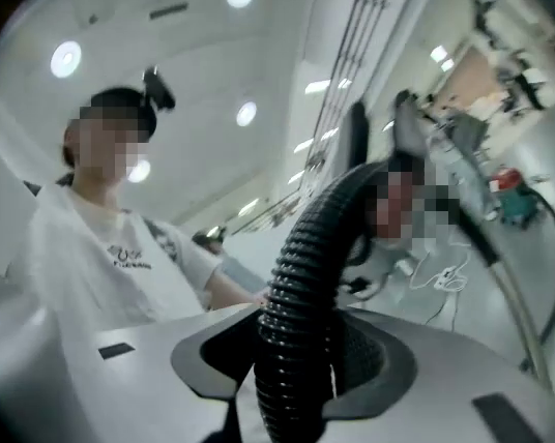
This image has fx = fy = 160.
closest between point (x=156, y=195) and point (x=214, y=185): point (x=156, y=195)
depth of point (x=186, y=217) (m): 5.97
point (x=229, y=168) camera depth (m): 5.74
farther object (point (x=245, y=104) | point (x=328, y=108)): point (x=245, y=104)
